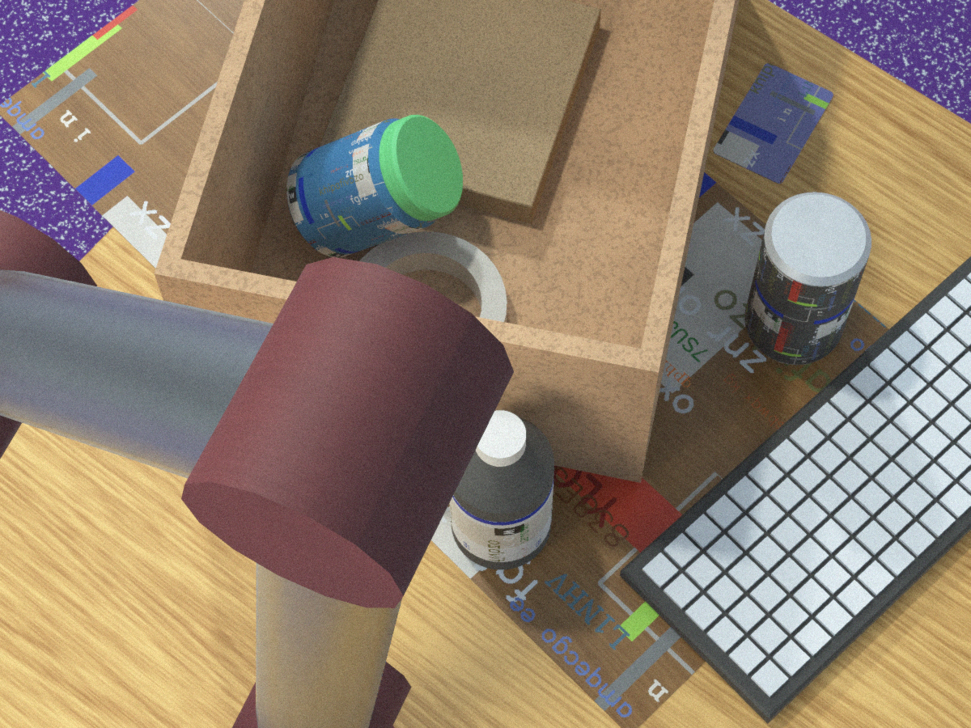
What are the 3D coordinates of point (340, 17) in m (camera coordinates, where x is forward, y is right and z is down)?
(1.440, -0.105, -0.251)

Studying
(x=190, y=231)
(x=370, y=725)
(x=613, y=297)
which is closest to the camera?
(x=370, y=725)

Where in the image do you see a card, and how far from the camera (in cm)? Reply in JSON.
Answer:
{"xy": [773, 123], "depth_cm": 140.2}

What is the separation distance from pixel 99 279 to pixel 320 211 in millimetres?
171

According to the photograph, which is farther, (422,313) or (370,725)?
(370,725)

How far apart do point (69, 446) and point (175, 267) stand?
19.9 centimetres

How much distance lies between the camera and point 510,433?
114.6cm

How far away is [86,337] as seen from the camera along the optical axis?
0.714 m

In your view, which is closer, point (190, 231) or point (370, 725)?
point (370, 725)

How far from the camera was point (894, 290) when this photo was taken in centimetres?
134.6

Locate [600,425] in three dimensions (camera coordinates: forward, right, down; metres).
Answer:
(1.218, 0.071, 0.037)

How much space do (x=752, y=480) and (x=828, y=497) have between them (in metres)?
0.049

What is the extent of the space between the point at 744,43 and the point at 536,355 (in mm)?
395

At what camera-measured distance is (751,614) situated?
1231 mm

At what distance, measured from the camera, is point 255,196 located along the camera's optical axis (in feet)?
4.337

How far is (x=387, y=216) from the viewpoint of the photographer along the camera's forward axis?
4.190 feet

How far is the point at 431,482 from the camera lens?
0.607 metres

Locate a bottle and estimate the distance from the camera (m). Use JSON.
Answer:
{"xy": [505, 495], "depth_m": 1.166}

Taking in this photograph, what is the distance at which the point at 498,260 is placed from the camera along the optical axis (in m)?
1.354
